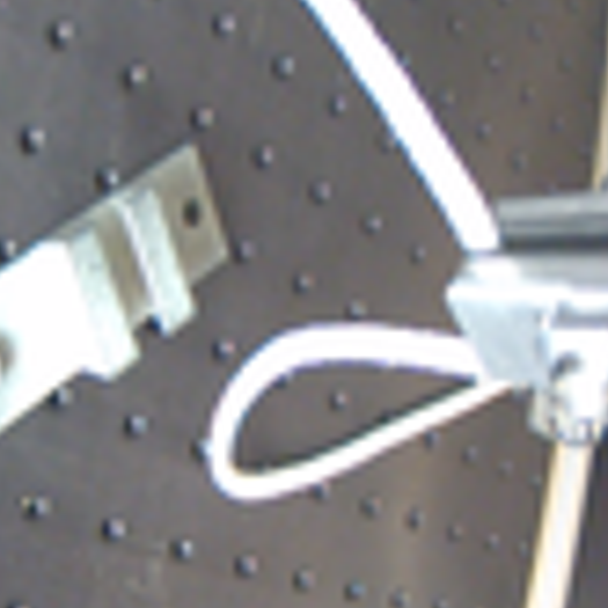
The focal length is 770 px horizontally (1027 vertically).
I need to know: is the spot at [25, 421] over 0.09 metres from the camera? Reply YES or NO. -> YES
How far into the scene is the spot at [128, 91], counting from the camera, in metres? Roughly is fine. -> In this image, the depth of the spot at [128, 91] is roughly 0.22 metres.
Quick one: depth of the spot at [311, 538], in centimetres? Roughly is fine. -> Measured from the camera, the spot at [311, 538] is 27 centimetres away.
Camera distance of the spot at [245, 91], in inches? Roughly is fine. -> The camera sees the spot at [245, 91] at a depth of 10 inches.
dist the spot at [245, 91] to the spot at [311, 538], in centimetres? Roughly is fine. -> The spot at [245, 91] and the spot at [311, 538] are 12 centimetres apart.
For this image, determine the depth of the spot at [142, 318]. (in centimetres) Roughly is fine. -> In camera coordinates, the spot at [142, 318] has a depth of 22 centimetres.
